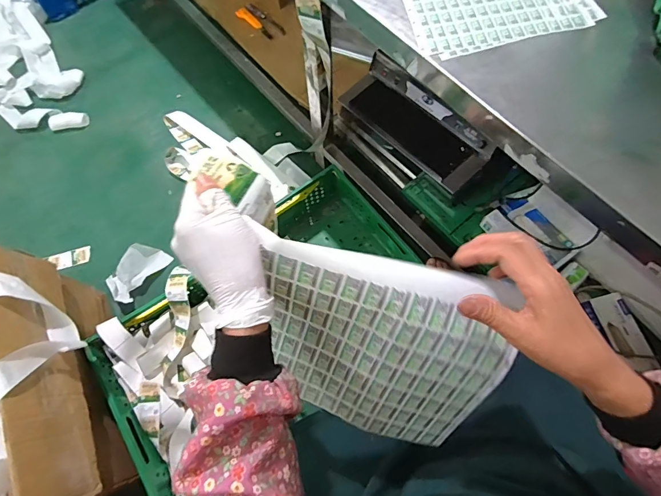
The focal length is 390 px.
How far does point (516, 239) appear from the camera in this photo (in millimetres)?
329

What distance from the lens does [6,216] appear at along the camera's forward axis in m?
1.35

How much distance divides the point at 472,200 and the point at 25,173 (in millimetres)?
1540

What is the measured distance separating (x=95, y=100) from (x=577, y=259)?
70.41 inches

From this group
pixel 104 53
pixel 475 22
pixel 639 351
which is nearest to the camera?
pixel 475 22

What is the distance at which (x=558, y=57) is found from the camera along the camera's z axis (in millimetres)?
622

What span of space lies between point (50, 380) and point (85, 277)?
1.872ft

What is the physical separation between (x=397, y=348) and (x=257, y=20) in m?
1.45

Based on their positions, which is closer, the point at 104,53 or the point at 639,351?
the point at 639,351

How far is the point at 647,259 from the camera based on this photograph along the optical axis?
1.705ft

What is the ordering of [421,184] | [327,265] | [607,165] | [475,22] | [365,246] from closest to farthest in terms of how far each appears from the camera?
[327,265]
[607,165]
[475,22]
[421,184]
[365,246]

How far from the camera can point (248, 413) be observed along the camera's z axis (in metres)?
0.28

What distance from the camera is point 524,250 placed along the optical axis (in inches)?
12.57

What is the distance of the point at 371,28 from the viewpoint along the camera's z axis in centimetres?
66.7

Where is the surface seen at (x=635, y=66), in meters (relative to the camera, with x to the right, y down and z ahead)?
(0.477, -0.283, 0.603)

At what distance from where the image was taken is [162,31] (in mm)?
1680

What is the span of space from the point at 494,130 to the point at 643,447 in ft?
1.44

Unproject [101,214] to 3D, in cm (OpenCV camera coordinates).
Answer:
(-81.9, -12.1, 139.1)

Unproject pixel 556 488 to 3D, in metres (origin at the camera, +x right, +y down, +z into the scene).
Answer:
(0.256, 0.272, 0.439)

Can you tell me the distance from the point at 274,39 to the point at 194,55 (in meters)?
0.41

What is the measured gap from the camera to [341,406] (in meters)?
0.43

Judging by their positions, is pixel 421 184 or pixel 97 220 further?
pixel 97 220

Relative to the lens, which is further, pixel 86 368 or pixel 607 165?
pixel 86 368
